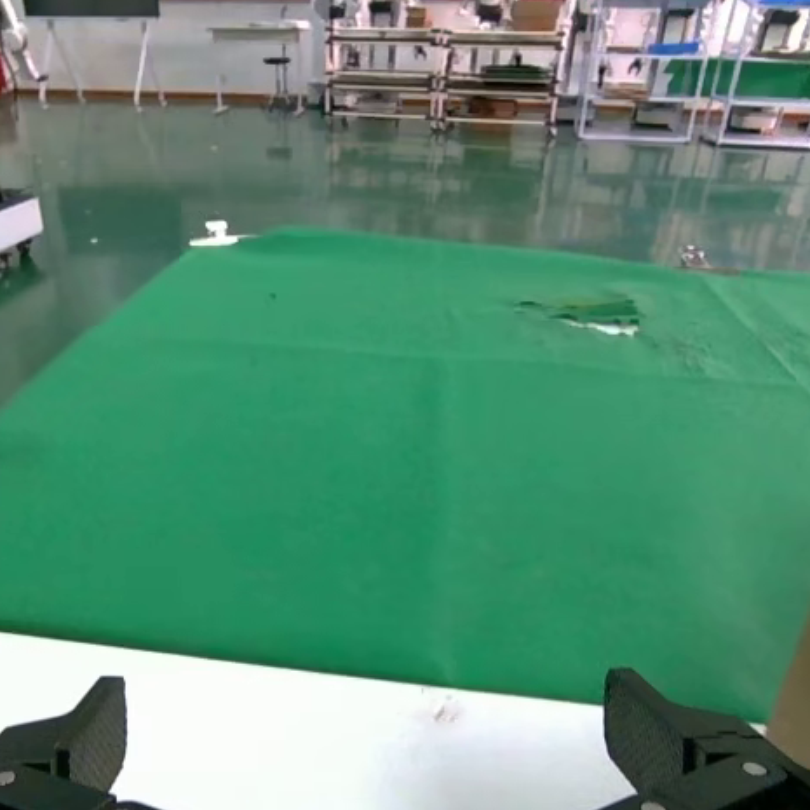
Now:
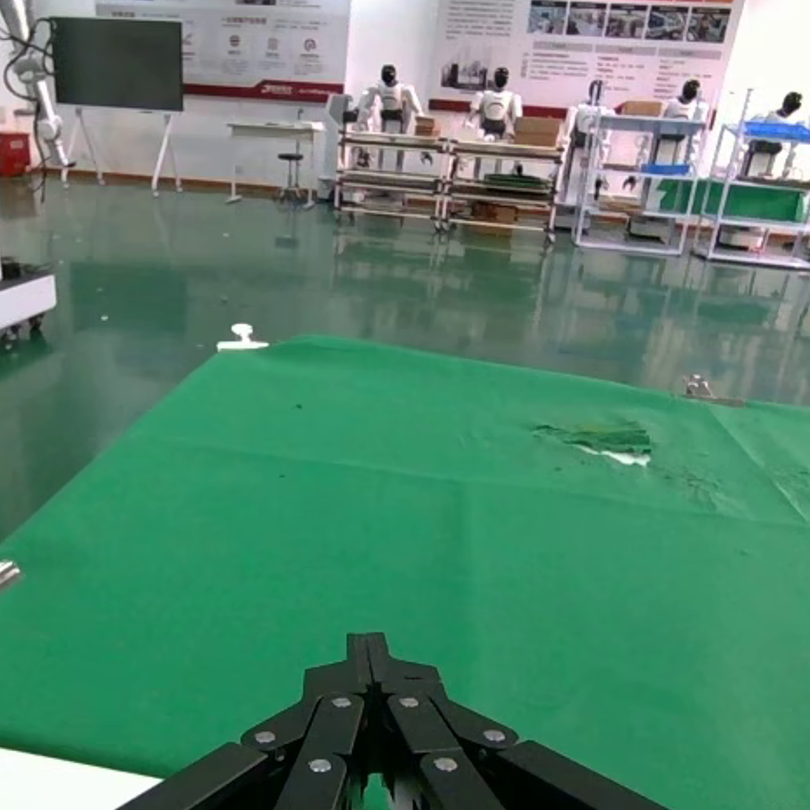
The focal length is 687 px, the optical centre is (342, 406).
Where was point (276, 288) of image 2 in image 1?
[268, 200]
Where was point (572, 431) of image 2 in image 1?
[557, 305]
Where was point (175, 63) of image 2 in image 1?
out of view
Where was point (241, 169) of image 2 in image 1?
[225, 78]
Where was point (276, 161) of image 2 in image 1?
[262, 66]
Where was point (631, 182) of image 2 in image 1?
[637, 65]
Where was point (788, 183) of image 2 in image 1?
[805, 56]
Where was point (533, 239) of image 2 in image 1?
[535, 134]
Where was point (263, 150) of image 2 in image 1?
[248, 55]
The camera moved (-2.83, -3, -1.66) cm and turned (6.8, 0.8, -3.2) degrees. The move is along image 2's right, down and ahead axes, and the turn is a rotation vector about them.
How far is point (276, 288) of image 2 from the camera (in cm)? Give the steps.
Same point in image 1: (268, 200)
Lens distortion: small
Corrected for the turn = (268, 200) rotated by (-6.8, -0.8, 3.2) degrees = (270, 282)
Shift in x = 270 - 276 = -6 px, too small to triangulate
Depth ≈ 365.6 cm
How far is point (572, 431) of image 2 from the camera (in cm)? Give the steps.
Same point in image 1: (557, 305)
Lens distortion: small
Corrected for the turn = (557, 305) rotated by (-6.8, -0.8, 3.2) degrees = (548, 399)
Shift in y = 399 - 431 = -32 px
Pixels from centre = 399 - 406 = -7 px
Depth = (focal length * move down - pixels from centre * move ahead) / shift = (687 * (-3) - (-7) * (-1.66)) / (-32) = (-2061 - 11.62) / (-32) = -2072.62 / (-32) = 64.8 cm
